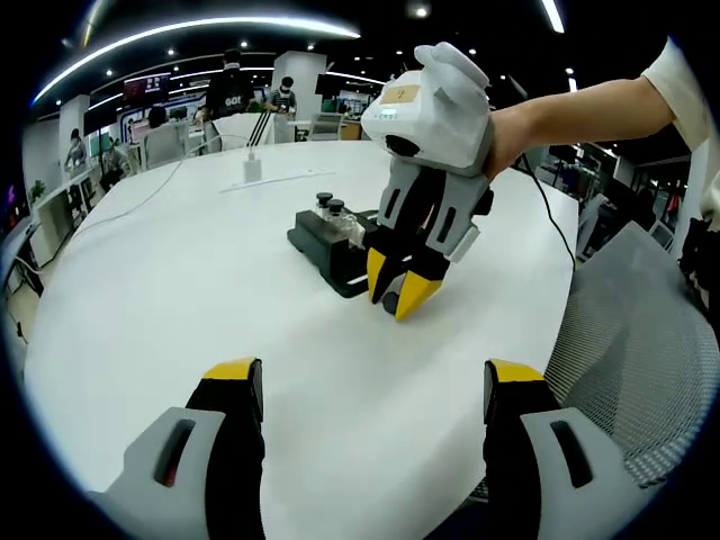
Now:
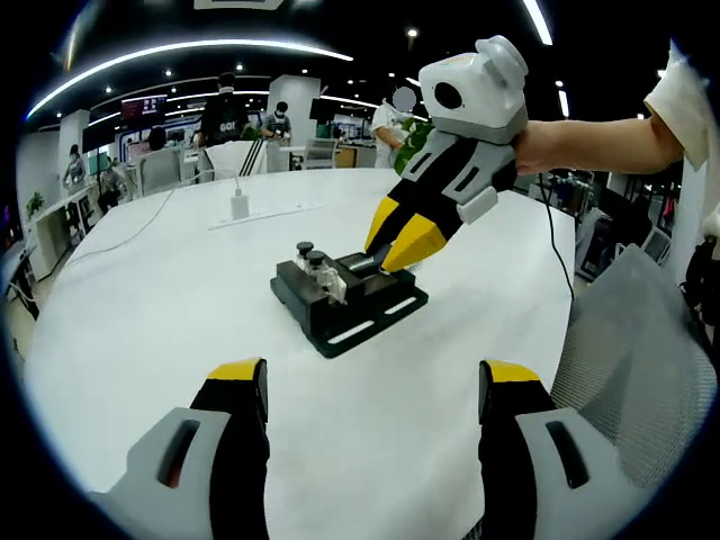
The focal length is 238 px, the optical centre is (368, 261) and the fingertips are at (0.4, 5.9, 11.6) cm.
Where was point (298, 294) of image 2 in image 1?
[319, 237]
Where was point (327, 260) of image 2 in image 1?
[345, 210]
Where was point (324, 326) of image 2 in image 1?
[342, 269]
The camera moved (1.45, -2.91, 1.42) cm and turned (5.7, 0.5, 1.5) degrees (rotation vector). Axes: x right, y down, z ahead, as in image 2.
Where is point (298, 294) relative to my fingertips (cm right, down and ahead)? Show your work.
In image 1: (319, 237)
Lens distortion: small
With the camera's turn undone = (319, 237) rotated by (-5.7, -0.5, -1.5) degrees = (317, 262)
Parallax in y = 262 - 294 = -32 px
Pixels from centre = 262 - 261 = 1 px
Depth = (focal length * move down - pixels from centre * move ahead) / parallax = (238 * (-2.91) - 1 * 1.42) / (-32) = (-692.58 - 1.42) / (-32) = -694 / (-32) = 21.7 cm
Right of the camera ≈ -6.6 cm
Down from the camera ≈ 3.1 cm
From the fingertips = (right, down, depth) - fingertips = (-6.6, 3.1, 21.7) - (0.4, 5.9, 11.6) = (-7.0, -2.8, 10.1) cm
If I closed now, would that point be between the fingertips? no
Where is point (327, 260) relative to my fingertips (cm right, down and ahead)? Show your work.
In image 1: (345, 210)
Lens distortion: small
With the camera's turn undone = (345, 210) rotated by (-5.7, -0.5, -1.5) degrees = (342, 235)
Parallax in y = 235 - 260 = -25 px
Pixels from centre = 235 - 261 = -26 px
Depth = (focal length * move down - pixels from centre * move ahead) / parallax = (238 * (-2.91) - (-26) * 1.42) / (-25) = (-692.58 - (-36.92)) / (-25) = -655.66 / (-25) = 26.2 cm
Right of the camera = (x - centre x) * depth / focal length = (327 - 368) * 26.2 / 238 = -4.5 cm
Down from the camera = (y - centre y) * depth / focal length = (260 - 261) * 26.2 / 238 = -0.1 cm
From the fingertips = (right, down, depth) - fingertips = (-4.5, -0.1, 26.2) - (0.4, 5.9, 11.6) = (-4.9, -6.0, 14.6) cm
If I closed now, would that point be between the fingertips? no
